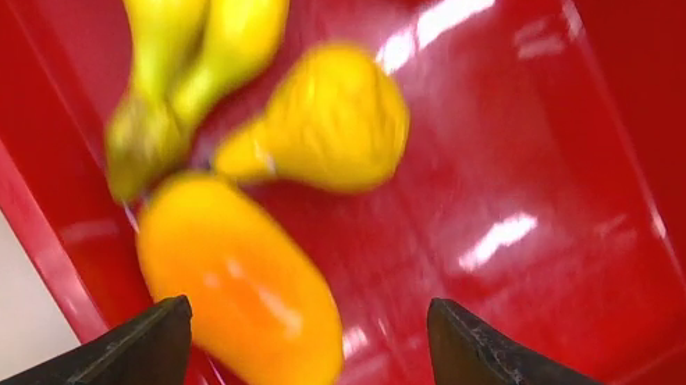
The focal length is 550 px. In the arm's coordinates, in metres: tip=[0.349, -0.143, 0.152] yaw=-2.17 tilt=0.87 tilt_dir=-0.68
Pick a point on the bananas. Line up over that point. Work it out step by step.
Bananas: at (194, 4)
Where the gripper would land: (297, 281)
Error right in the picture ~ -0.039 m
Error up in the picture ~ 0.107 m
Picture right, in the arm's axes = (cos(yaw), sin(yaw)) = (cos(-2.17), sin(-2.17)) = (-0.564, -0.826)
Picture up, in the arm's axes = (-sin(yaw), cos(yaw)) = (0.826, -0.564)
Move = error right * picture right + error up * picture up = -0.039 * (-0.564, -0.826) + 0.107 * (0.826, -0.564) = (0.110, -0.028) m
Goal = tip + move = (0.349, -0.143) + (0.110, -0.028) = (0.459, -0.171) m
Length of the move = sqrt(0.110**2 + (-0.028)**2) = 0.114 m
Lined up before the move (within 0.02 m)? 0.114 >= 0.02, so no
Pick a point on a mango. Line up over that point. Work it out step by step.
Mango: at (245, 289)
Where the gripper would land: (297, 281)
Error right in the picture ~ -0.022 m
Error up in the picture ~ -0.002 m
Picture right, in the arm's axes = (cos(yaw), sin(yaw)) = (cos(-2.17), sin(-2.17)) = (-0.564, -0.826)
Picture up, in the arm's axes = (-sin(yaw), cos(yaw)) = (0.826, -0.564)
Move = error right * picture right + error up * picture up = -0.022 * (-0.564, -0.826) + (-0.002) * (0.826, -0.564) = (0.011, 0.019) m
Goal = tip + move = (0.349, -0.143) + (0.011, 0.019) = (0.360, -0.124) m
Length of the move = sqrt(0.011**2 + 0.019**2) = 0.022 m
Lined up before the move (within 0.02 m)? 0.022 >= 0.02, so no
